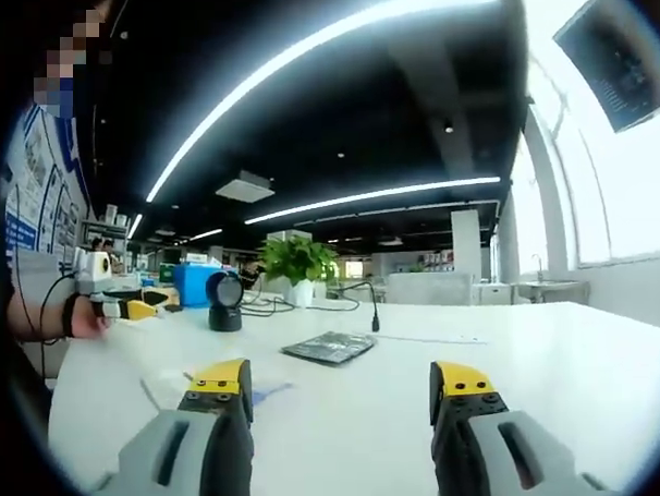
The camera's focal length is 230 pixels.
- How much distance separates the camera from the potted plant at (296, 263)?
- around 94.4 cm
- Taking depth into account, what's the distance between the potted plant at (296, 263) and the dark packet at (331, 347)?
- around 58.5 cm
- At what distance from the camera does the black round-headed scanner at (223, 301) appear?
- around 45.9 cm
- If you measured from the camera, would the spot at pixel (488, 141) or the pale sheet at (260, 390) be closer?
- the pale sheet at (260, 390)
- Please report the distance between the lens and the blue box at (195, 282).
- around 69.3 cm
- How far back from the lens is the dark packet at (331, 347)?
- around 38.7 cm
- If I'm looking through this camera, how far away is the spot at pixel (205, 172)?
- around 361.1 cm
